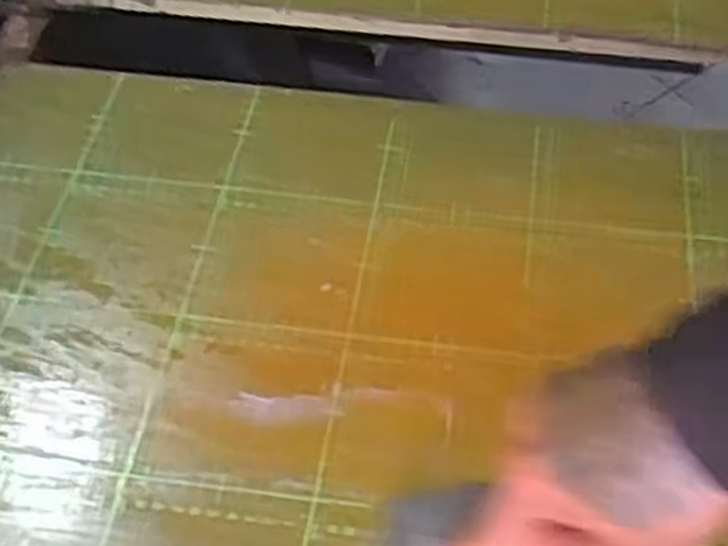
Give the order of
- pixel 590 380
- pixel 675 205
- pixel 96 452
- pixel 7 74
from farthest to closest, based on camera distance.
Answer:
pixel 7 74
pixel 675 205
pixel 96 452
pixel 590 380

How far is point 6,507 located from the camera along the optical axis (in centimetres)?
56.4

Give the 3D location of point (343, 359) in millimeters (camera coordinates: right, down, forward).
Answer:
(-10, 48, 606)

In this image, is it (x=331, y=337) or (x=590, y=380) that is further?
(x=331, y=337)

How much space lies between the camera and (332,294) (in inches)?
24.86

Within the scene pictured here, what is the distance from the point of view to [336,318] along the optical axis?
24.46 inches

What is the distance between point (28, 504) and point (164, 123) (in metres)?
0.270

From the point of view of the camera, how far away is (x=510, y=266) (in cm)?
63.4

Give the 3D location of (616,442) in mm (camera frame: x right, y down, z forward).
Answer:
(95, 62, 387)

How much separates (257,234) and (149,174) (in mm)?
91

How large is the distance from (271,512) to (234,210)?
20.3 centimetres

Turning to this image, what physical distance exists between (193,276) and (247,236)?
0.140ft

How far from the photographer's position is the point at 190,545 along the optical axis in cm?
54.9

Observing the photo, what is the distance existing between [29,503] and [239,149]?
0.257 metres

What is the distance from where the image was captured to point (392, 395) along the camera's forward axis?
0.591m

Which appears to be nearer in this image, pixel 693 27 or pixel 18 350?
pixel 18 350

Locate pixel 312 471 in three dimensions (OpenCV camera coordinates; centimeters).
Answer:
(-2.6, 10.4, 56.9)

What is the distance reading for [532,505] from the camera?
40.9 cm

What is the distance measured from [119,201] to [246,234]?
8.8 centimetres

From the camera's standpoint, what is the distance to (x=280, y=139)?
701 millimetres

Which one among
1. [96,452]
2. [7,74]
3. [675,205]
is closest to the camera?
[96,452]

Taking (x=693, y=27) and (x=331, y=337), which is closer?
(x=331, y=337)

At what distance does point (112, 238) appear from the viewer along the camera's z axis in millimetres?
662
